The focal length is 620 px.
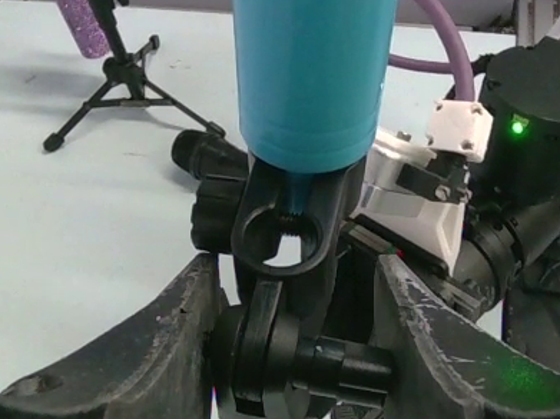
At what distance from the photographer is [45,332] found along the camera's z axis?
0.559 m

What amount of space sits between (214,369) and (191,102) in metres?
0.622

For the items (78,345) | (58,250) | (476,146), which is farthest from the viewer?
(58,250)

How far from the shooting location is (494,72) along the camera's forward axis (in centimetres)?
26.5

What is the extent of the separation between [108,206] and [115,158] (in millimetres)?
65

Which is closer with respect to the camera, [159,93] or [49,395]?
[49,395]

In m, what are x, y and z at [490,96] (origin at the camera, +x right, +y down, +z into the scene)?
(0.091, -0.049, 0.259)

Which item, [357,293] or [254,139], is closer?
[254,139]

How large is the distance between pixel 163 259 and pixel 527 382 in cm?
53.6

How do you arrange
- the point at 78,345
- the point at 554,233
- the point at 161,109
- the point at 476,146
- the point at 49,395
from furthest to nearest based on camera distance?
the point at 161,109, the point at 78,345, the point at 554,233, the point at 476,146, the point at 49,395

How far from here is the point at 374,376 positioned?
116 mm

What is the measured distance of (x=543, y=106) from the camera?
251 mm

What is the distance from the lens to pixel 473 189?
11.74 inches

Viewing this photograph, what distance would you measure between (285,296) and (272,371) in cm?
1.6

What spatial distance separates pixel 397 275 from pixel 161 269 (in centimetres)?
48.0

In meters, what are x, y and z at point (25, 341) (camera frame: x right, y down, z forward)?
(-0.224, 0.116, 0.556)

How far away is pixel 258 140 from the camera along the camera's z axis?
13.5 cm

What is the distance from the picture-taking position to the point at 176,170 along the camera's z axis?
0.649 meters

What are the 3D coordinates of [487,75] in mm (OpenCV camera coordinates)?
(91, -59, 264)

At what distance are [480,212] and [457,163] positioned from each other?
8.8cm

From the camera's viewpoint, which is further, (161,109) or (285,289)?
(161,109)

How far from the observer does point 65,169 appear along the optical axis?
0.671 m

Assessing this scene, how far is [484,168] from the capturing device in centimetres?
28.3
